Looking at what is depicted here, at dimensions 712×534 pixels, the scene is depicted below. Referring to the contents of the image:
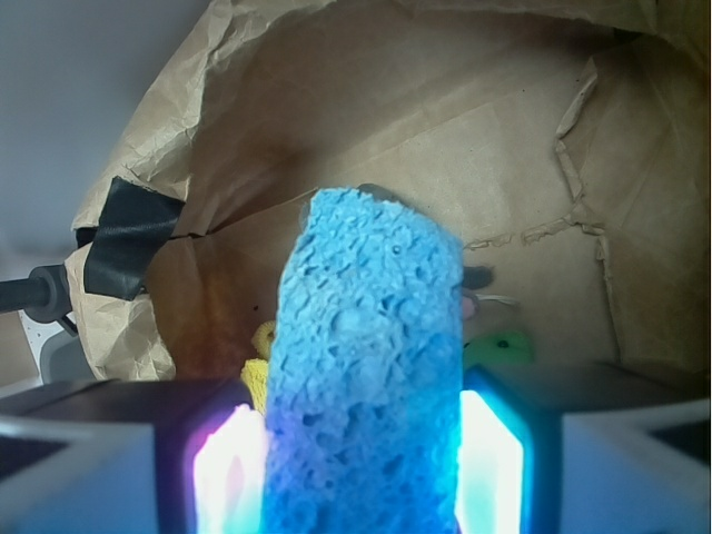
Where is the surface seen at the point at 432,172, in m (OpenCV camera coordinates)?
(0.046, -0.049, 0.180)

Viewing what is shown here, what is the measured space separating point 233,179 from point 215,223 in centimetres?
3.1

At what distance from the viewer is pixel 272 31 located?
0.364 feet

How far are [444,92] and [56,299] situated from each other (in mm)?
279

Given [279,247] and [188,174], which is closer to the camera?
[188,174]

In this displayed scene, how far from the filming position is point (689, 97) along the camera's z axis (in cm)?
13.4

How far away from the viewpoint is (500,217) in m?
0.172

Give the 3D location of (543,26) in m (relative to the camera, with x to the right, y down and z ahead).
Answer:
(0.092, -0.110, 0.153)

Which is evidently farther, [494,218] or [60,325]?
[60,325]

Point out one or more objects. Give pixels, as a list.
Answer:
- blue sponge (367, 367)

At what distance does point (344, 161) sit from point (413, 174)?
1.46 inches

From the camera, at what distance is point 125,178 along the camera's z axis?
0.382 feet

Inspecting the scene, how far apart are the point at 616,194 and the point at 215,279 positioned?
0.707ft

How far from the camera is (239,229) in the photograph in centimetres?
21.6

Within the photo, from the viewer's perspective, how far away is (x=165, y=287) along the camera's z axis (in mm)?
143

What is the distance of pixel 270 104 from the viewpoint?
0.548 feet

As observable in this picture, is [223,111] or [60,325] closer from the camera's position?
[223,111]

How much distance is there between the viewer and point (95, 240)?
118 millimetres
